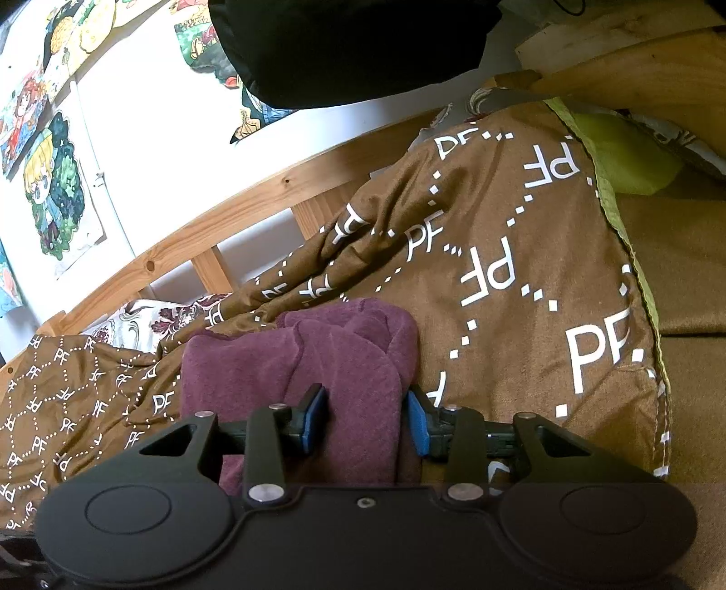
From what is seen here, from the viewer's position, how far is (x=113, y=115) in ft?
1.436

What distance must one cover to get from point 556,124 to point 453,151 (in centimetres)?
7.0

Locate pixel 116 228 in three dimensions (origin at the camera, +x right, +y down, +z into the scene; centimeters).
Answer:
(-50.9, -16.9, 53.5)

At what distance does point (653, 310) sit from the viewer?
8.2cm

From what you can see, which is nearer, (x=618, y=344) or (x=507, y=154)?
(x=618, y=344)

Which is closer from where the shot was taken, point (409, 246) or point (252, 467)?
point (252, 467)

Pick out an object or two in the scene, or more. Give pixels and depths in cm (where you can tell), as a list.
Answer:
- wooden bed rail (203,232): 46.8 cm
- lime-green cloth (626,154): 14.6 cm
- maroon garment (317,359)

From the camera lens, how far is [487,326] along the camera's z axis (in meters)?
0.148

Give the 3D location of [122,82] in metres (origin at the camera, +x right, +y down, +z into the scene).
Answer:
(-0.476, -0.447, 0.409)

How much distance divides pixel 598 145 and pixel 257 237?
46.2 centimetres

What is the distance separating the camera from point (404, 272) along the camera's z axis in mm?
214

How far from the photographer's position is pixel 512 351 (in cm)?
12.0

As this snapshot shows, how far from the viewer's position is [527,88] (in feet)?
1.099

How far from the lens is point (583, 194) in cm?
13.9

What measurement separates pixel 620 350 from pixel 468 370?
69 millimetres

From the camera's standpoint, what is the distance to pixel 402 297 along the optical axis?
0.201 m

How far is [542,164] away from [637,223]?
6.1 centimetres

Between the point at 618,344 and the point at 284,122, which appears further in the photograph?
the point at 284,122
